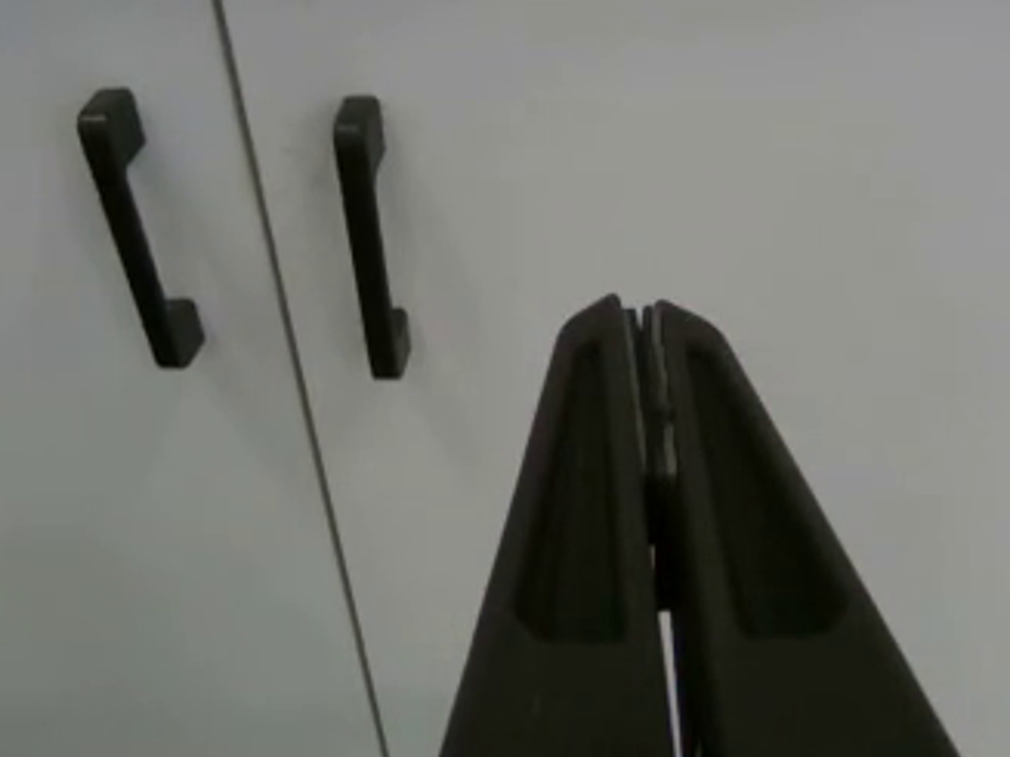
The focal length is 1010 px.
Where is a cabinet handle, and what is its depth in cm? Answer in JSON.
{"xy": [112, 122], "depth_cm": 30.7}
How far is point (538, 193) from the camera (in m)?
0.35
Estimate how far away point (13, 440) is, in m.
0.43
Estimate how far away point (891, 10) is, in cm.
30.4
